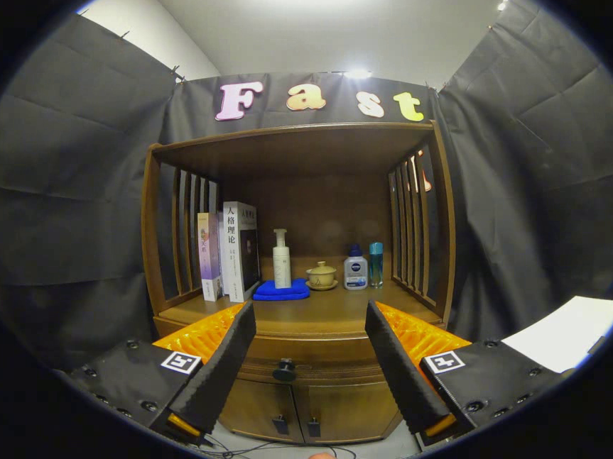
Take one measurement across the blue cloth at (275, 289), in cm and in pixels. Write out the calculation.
Real size: about 12.8 cm
Edges: (254, 291), (308, 288)
Size in the image = sqrt((308 - 254)^2 + (291 - 288)^2) = 54 px
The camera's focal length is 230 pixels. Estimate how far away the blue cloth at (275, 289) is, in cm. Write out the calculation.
Distance from the camera = focal length * real size / size in the image = 230 * 12.8 / 54 = 54.5 cm
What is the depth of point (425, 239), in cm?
42.2
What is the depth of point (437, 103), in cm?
136.4
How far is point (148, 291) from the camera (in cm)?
74.0
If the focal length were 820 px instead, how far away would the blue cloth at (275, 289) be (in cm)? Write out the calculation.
Distance from the camera = focal length * real size / size in the image = 820 * 12.8 / 54 = 194.4 cm
